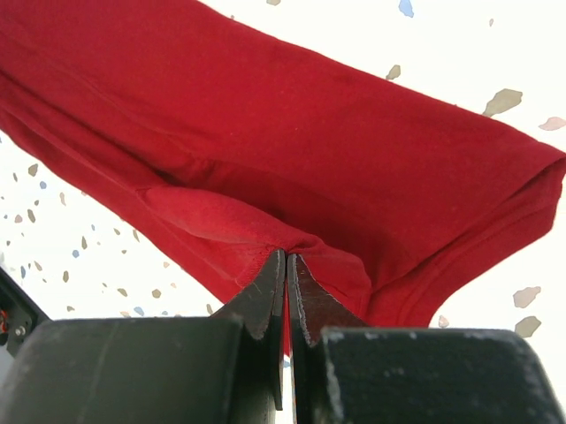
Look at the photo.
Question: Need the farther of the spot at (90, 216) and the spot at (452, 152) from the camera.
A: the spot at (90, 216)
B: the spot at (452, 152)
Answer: A: the spot at (90, 216)

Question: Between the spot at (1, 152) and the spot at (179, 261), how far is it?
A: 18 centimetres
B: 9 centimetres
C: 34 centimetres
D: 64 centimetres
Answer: C: 34 centimetres

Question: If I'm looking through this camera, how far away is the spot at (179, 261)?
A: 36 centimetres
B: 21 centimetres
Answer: A: 36 centimetres

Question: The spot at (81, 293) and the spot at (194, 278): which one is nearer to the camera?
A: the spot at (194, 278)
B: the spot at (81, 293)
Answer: A: the spot at (194, 278)

